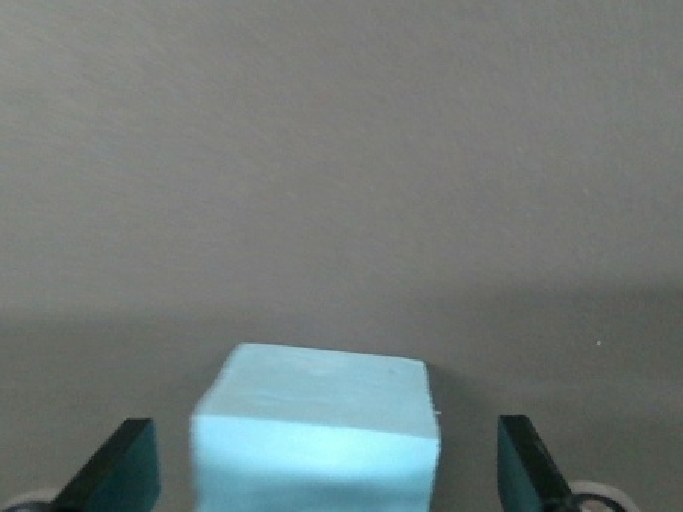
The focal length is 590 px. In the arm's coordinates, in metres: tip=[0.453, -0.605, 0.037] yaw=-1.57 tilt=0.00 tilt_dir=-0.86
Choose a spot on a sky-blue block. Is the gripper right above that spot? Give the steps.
Sky-blue block: pixel (314, 471)
Spot straight below the gripper: (329, 455)
Gap right in the image ≈ -0.003 m
Gap up in the image ≈ 0.005 m, ignoring height (the point only appears below the landing spot because of the viewpoint)
Image right, in the arm's axes = (cos(yaw), sin(yaw)) = (cos(-1.57), sin(-1.57)) = (0.001, -1.000)
Image up, in the arm's axes = (-sin(yaw), cos(yaw)) = (1.000, 0.001)
Move = gap right × image right + gap up × image up = -0.003 × (0.001, -1.000) + 0.005 × (1.000, 0.001) = (0.005, 0.003) m
Target = tip + move = (0.453, -0.605) + (0.005, 0.003) = (0.458, -0.602) m
Length of the move = √(0.005² + 0.003²) = 0.006 m
Lined up (within 0.02 m)? 0.006 < 0.02, so yes
